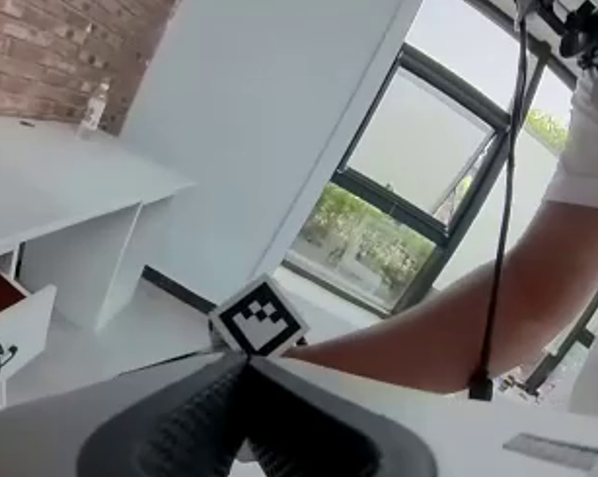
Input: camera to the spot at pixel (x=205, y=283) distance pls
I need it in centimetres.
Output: About 164.9 cm.
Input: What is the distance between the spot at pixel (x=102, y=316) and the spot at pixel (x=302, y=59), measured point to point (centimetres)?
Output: About 155.1 cm.
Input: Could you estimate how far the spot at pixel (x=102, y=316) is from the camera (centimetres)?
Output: About 106.7 cm.
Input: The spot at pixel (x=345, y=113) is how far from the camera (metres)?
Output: About 1.427 m.
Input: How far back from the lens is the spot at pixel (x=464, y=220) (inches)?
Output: About 74.0 in.
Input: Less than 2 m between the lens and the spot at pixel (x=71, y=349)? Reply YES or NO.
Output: YES.
